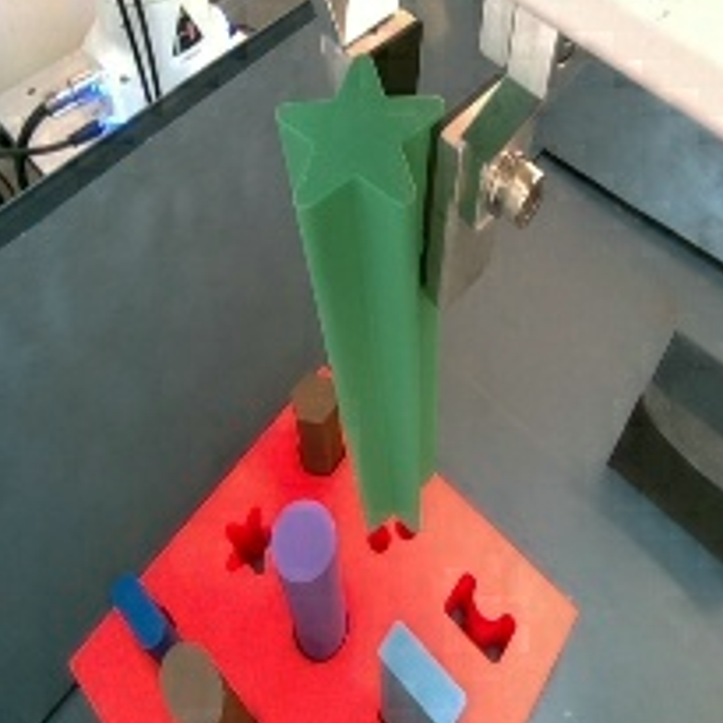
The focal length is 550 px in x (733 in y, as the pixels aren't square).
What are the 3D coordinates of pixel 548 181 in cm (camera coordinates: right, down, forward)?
(21.2, -15.3, 61.5)

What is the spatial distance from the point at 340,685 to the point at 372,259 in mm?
277

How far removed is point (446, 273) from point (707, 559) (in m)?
0.40

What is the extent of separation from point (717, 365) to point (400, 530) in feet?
0.96

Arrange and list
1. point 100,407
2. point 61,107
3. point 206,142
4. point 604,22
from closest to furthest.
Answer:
point 604,22 → point 100,407 → point 206,142 → point 61,107

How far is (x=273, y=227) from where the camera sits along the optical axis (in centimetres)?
45.9

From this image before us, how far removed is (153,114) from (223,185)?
0.09m

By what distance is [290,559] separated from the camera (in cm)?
27.2

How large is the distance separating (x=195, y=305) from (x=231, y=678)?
203 millimetres

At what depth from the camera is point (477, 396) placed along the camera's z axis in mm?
489

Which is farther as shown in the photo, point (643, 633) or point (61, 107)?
point (61, 107)

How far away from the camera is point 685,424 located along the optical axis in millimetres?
460

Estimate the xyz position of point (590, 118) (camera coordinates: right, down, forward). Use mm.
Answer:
(255, -203, 600)

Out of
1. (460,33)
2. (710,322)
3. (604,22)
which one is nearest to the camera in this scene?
(604,22)

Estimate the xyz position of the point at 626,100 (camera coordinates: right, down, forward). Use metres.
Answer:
(0.286, -0.212, 0.580)

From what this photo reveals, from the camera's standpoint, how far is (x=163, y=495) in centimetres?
41.8

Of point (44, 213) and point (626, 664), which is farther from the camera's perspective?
point (44, 213)

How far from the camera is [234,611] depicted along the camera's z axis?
1.191 ft

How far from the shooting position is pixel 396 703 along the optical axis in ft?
0.90

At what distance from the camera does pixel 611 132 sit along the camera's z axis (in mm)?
588

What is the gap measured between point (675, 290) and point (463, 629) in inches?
13.48

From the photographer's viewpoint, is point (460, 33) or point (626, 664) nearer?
point (626, 664)

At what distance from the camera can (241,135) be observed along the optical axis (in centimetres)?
44.5
